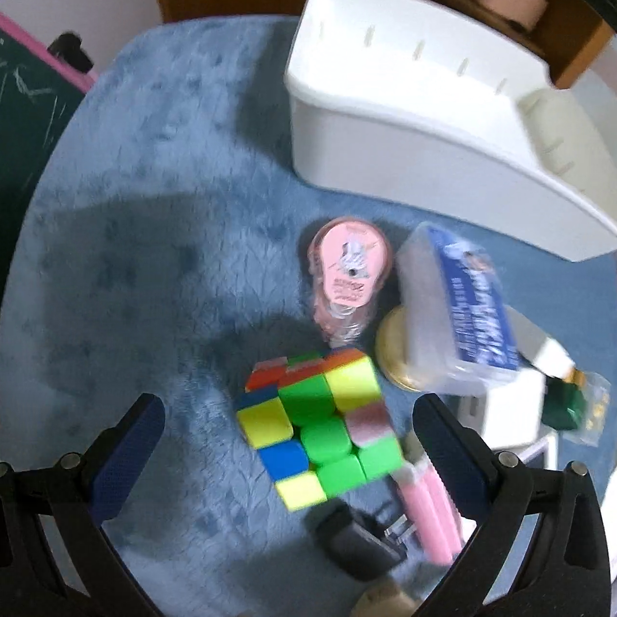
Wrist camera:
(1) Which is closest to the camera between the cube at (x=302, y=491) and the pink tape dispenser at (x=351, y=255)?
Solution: The cube
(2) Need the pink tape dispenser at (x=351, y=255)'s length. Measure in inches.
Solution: 2.6 in
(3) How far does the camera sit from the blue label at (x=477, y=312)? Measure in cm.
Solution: 11.7 cm
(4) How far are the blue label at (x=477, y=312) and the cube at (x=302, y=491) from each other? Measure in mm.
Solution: 110 mm
